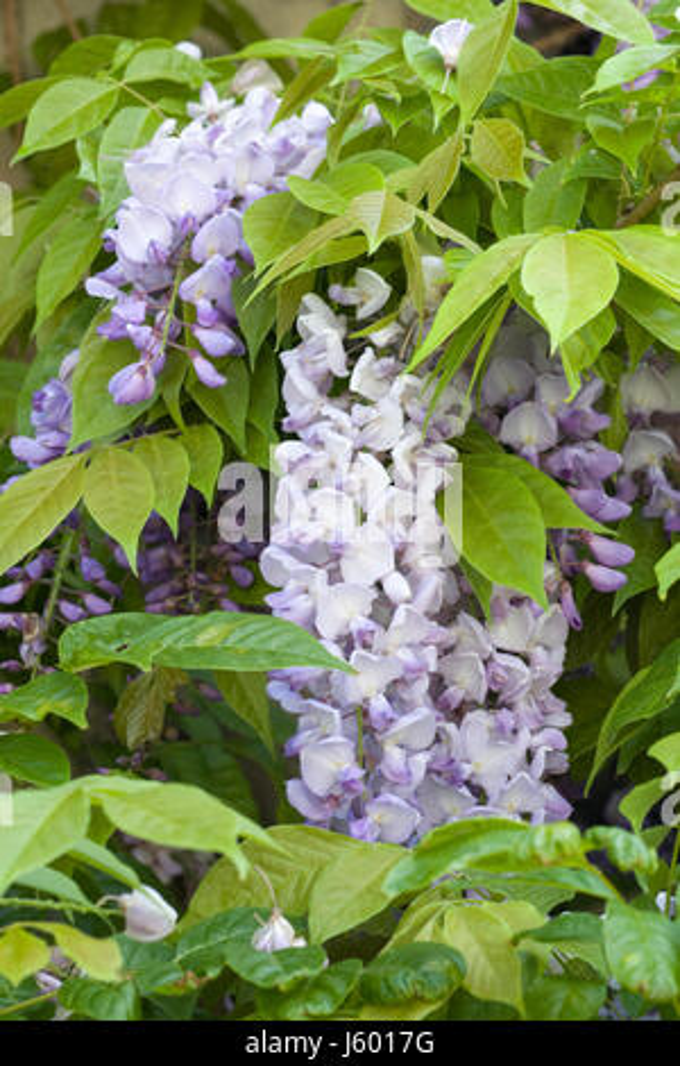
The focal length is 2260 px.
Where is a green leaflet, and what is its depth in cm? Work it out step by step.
Location: (193, 643)
Opposite edges: (62, 640), (350, 667)
Apparent size = √((350 - 62)² + (667 - 640)²) = 289 px
True size ≈ 10.0 cm
Distance from the camera = focal length × true size / apparent size = 2260 × 10.0 / 289 = 78.2 cm
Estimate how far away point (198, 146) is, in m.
0.920
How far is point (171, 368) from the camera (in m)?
0.894
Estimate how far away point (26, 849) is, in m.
0.635
